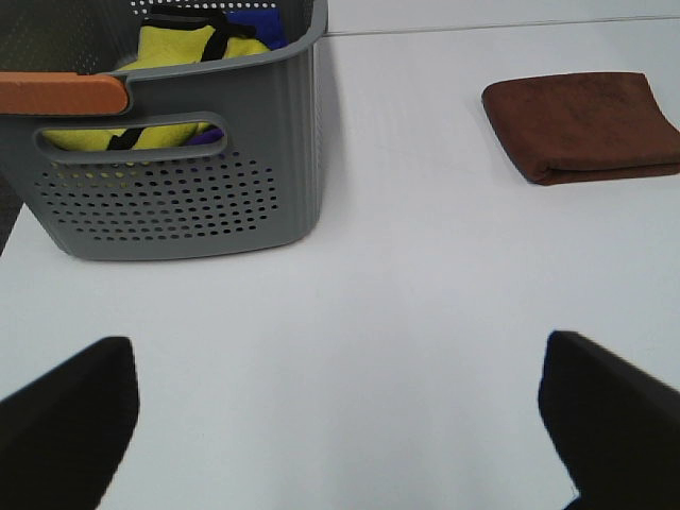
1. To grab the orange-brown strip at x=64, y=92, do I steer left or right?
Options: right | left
left
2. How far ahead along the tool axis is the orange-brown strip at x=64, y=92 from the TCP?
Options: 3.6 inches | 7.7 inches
7.7 inches
